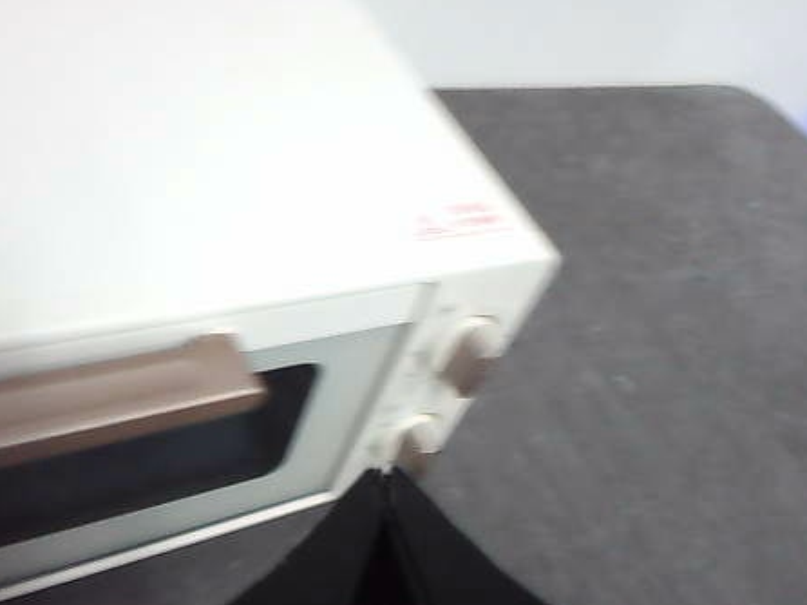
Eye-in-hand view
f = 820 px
how far in front of the tool tip is the oven located at (x=100, y=185), along the approach
186 mm
Find the left/right offset of the oven located at (x=100, y=185) relative to the tips of the gripper.
left: 101 mm
how much up/down does the arm need to go, in the tool frame, to face the oven located at (x=100, y=185) straight on
up: 16 mm
